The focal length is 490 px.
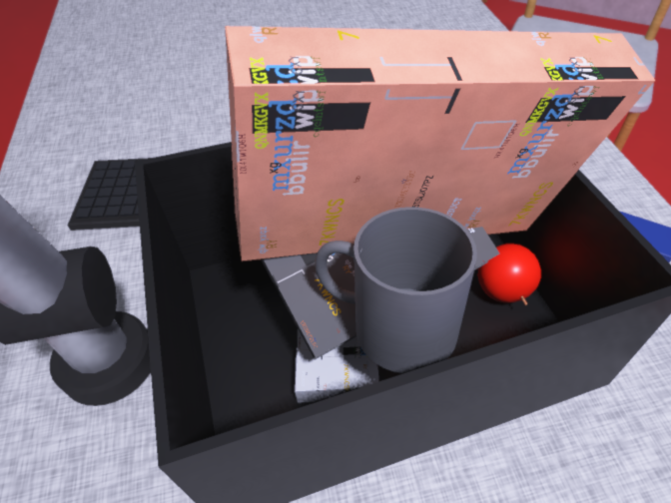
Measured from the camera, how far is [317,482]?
0.424 metres

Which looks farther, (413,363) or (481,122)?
(413,363)

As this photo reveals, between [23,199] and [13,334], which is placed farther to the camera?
[23,199]

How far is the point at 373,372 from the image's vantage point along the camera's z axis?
0.484 m

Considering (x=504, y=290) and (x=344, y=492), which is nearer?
(x=344, y=492)

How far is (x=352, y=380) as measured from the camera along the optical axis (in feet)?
1.572

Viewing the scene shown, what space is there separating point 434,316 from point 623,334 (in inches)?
6.96

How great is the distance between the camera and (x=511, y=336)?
1.746ft

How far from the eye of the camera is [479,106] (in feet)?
1.073

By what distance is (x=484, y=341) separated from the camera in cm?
53.0

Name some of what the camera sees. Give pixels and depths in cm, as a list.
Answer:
- mug (411, 265): 42.7 cm
- box (412, 126): 33.2 cm

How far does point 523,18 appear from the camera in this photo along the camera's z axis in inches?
63.16

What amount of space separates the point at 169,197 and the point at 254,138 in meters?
0.243

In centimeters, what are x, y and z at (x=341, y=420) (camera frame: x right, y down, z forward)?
(0.5, 11.6, 33.8)

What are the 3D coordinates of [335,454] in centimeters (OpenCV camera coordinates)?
(0.1, 15.9, 38.6)

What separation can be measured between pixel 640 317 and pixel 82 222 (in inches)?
25.28

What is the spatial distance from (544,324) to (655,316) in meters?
0.159

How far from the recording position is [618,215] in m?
0.417
